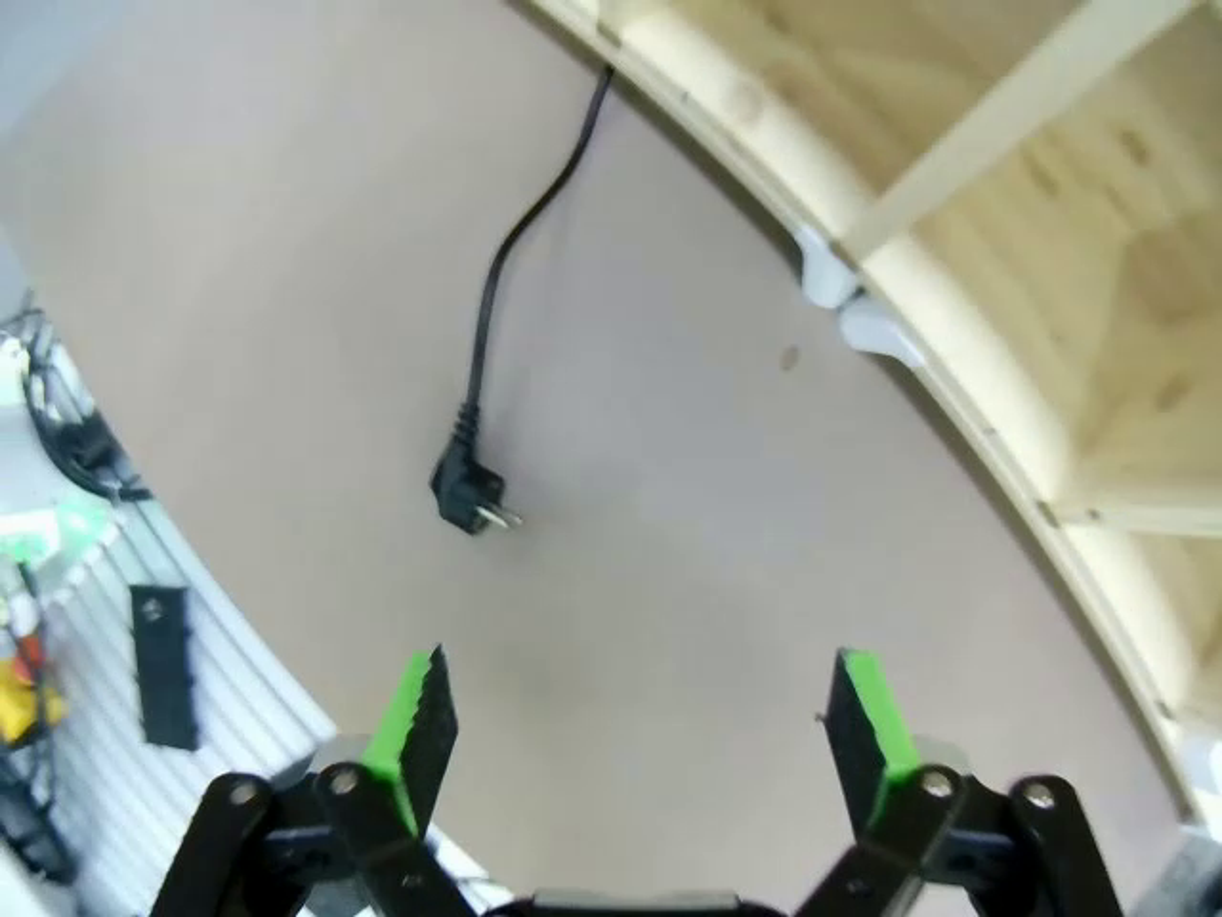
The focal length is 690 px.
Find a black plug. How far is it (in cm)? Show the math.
Location: (468, 488)
Edges: (431, 487), (485, 467)
Size in the image = sqrt((485 - 431)^2 + (487 - 467)^2) = 58 px
Real size ≈ 3.2 cm
Depth = focal length * real size / size in the image = 690 * 3.2 / 58 = 38.1 cm
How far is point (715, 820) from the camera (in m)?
0.394
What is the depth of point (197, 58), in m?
0.392
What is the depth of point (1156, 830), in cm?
41.2
